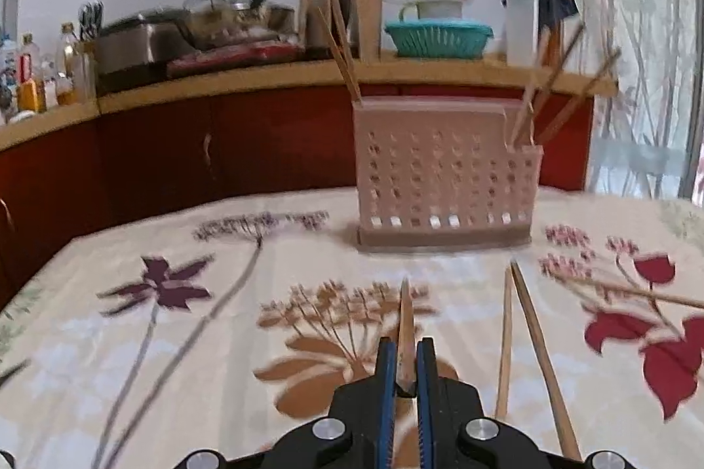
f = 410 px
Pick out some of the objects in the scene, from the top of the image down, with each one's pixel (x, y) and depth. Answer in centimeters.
teal plastic basket: [424, 38]; 91.4 cm
pink plastic basket: [432, 172]; 36.7 cm

